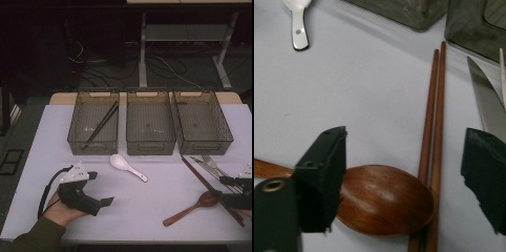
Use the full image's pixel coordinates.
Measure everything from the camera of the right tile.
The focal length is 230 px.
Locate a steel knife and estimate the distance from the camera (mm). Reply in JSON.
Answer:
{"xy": [492, 105], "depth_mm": 172}

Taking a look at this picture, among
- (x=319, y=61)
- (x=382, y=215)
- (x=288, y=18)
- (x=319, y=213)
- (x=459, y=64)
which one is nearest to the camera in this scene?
(x=319, y=213)

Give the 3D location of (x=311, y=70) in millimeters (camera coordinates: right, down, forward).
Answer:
(-67, -54, 224)

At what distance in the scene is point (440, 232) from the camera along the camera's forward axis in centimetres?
13.0

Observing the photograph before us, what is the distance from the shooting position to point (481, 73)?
0.635ft

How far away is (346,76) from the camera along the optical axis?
213 mm

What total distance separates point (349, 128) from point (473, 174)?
4.29 inches

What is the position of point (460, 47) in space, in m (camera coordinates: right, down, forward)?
(0.075, -0.073, 0.211)

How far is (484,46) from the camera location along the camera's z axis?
19.2 centimetres

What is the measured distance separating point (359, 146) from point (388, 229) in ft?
0.215

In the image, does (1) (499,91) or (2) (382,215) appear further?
(1) (499,91)

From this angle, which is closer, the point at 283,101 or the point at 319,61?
the point at 283,101

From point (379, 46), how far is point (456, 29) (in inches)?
2.94

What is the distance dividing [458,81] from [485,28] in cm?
4.5

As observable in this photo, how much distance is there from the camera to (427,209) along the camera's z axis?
12.2cm

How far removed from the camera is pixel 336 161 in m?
0.082

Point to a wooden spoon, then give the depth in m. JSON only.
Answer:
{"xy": [379, 199], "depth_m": 0.130}

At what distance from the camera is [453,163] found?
15.3 centimetres

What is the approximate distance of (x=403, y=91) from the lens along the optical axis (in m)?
0.193
